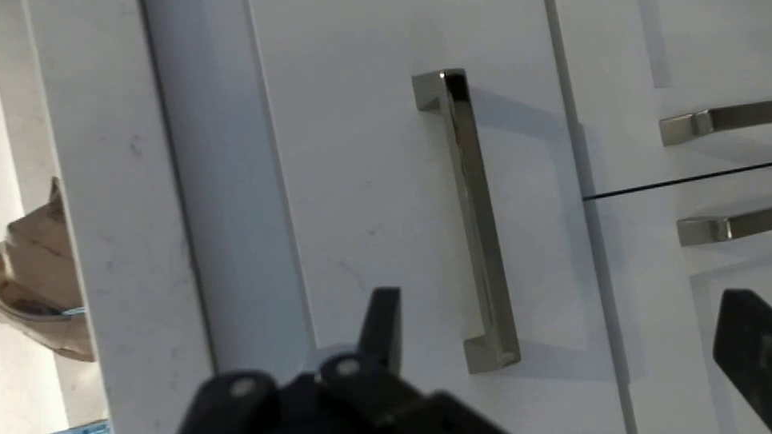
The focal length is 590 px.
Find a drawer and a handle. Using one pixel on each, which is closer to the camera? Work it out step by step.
Drawer: at (718, 33), depth ≈ 37.1 cm
Handle: at (490, 348), depth ≈ 26.9 cm
Compare the depths: 26.9 < 37.1
Answer: handle
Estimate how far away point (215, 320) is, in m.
0.265
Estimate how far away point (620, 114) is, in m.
0.340
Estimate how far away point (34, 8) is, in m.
0.219
